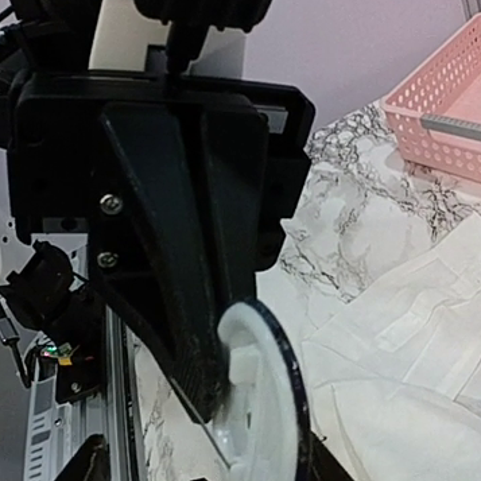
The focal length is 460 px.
Prompt: Report the round white dark-rimmed disc brooch at pixel [258, 414]'s offset above or below the gripper's aim line in the end effector's frame.
[A] down by 0.03 m [B] up by 0.03 m
Response: B

Prompt: The large white wrinkled fabric garment at pixel [437, 342] left of the gripper?
[A] No [B] Yes
Response: A

Prompt: How much more forward travel do the fingers need to be level with the large white wrinkled fabric garment at pixel [437, 342]?
[A] 0.04 m [B] 0.09 m [C] 0.02 m [D] 0.19 m
Response: D

Prompt: Looking at this photo, what's the depth of the round white dark-rimmed disc brooch at pixel [258, 414]?
[A] 0.04 m [B] 0.07 m
Response: B

